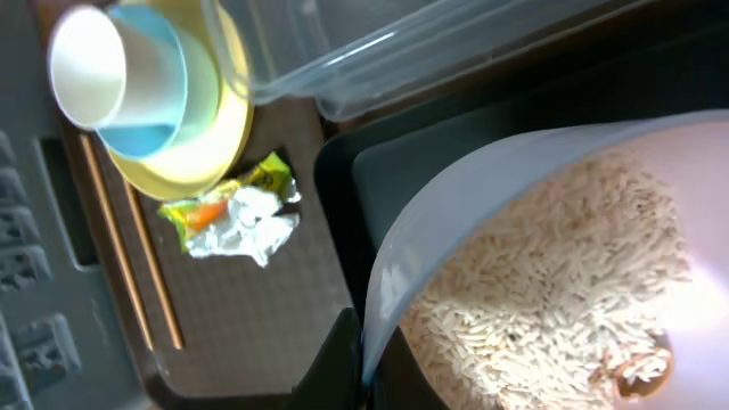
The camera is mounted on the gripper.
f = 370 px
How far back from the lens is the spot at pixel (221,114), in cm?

30.1

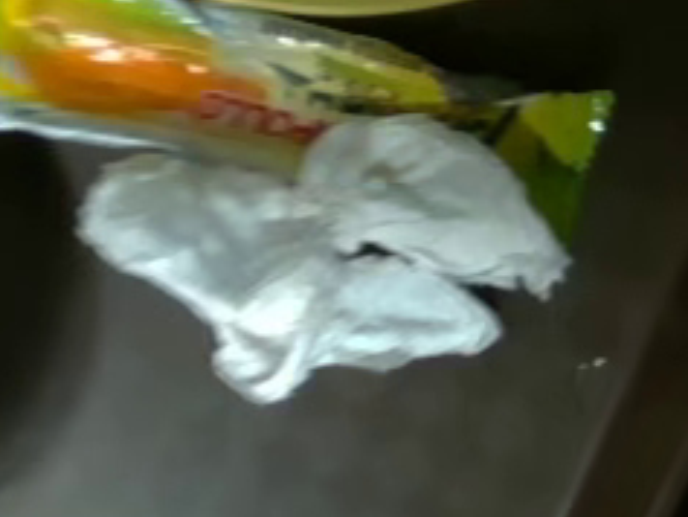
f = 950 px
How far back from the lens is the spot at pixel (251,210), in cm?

18.6

